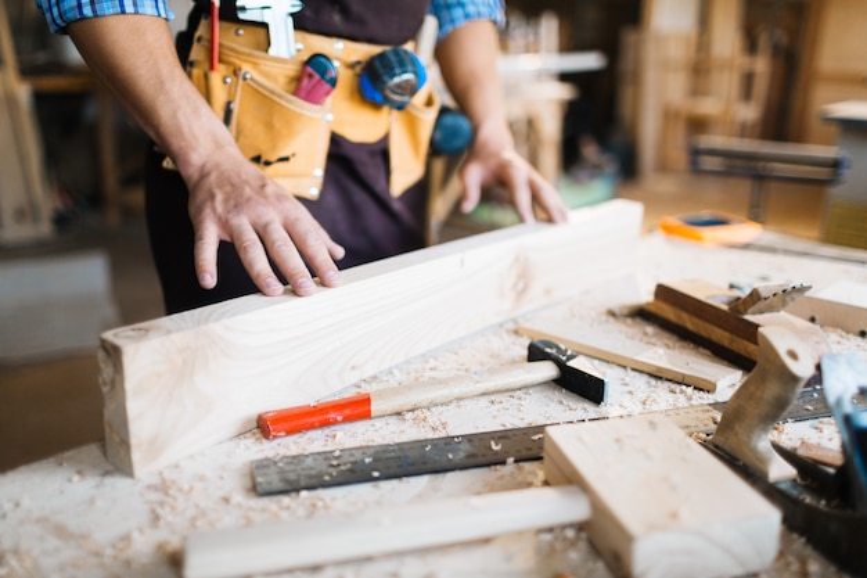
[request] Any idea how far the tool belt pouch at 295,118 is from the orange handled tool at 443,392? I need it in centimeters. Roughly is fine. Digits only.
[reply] 39
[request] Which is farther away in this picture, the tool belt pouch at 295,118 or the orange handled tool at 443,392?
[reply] tool belt pouch
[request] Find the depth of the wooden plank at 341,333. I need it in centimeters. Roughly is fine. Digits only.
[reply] 101
